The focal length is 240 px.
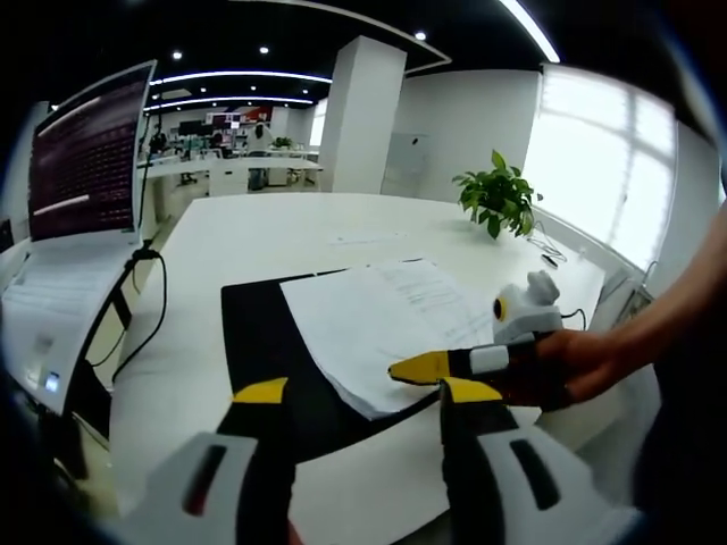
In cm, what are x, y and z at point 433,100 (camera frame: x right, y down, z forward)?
(99.2, -254.4, 276.9)

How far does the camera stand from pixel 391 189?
3768 millimetres

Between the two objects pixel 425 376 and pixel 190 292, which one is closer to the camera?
pixel 425 376

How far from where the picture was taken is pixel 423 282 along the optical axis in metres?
0.495

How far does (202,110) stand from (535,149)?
7.464 m

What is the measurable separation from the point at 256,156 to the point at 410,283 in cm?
434.7

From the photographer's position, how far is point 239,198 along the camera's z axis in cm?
88.8

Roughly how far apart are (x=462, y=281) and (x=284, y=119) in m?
7.906

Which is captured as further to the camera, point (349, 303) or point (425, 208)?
point (425, 208)

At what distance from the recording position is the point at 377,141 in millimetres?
2811

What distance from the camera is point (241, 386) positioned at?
22.8 centimetres

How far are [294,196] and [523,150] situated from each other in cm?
245.3

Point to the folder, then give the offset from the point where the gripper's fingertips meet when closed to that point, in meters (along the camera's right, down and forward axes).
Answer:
(244, 329), offset (-0.177, 0.023, 0.189)

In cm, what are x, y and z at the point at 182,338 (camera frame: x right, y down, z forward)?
(-26.1, 9.4, 25.7)

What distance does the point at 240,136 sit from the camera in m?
3.683

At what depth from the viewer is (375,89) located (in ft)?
7.710

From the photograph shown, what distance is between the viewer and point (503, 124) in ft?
6.687

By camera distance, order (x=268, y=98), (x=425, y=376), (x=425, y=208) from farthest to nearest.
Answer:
(x=268, y=98), (x=425, y=208), (x=425, y=376)
